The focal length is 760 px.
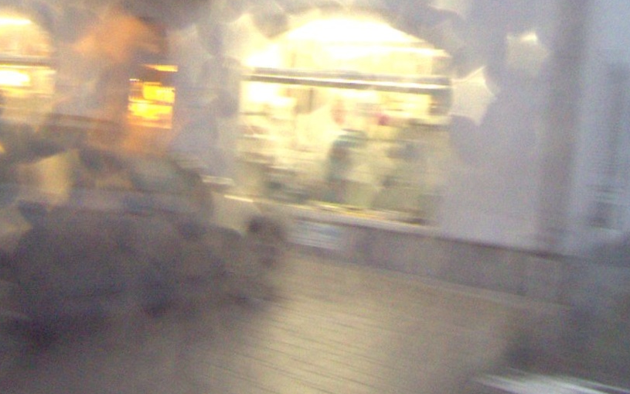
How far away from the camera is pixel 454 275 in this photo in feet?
29.2

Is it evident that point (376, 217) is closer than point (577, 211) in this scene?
No

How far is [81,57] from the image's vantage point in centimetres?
1179

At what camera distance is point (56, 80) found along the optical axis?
1199cm

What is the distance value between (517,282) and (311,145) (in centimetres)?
413

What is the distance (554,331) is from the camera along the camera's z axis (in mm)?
7254

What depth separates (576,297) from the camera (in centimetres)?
826

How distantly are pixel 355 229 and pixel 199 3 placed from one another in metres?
3.88

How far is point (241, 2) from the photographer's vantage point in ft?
34.2

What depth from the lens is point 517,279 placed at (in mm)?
8540

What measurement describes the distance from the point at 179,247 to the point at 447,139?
14.0ft

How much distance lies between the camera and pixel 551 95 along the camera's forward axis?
8493mm

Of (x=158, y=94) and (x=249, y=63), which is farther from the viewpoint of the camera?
(x=158, y=94)

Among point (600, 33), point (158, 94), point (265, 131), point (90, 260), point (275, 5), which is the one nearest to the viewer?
point (90, 260)

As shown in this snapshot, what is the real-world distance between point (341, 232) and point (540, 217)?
97.7 inches

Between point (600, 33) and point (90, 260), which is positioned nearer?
point (90, 260)

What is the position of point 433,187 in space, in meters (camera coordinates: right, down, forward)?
(1.62, -0.13, 10.38)

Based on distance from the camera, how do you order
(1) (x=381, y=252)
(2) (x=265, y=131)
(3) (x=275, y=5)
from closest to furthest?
(1) (x=381, y=252)
(3) (x=275, y=5)
(2) (x=265, y=131)

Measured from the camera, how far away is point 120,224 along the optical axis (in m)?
5.18

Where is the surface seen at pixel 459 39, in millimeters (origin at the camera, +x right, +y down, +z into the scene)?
(1726, -1808, 8985)

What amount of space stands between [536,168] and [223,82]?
4.46m

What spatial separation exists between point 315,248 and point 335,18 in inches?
113

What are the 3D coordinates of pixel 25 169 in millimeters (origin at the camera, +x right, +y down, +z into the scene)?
(-1738, -165, 4642)
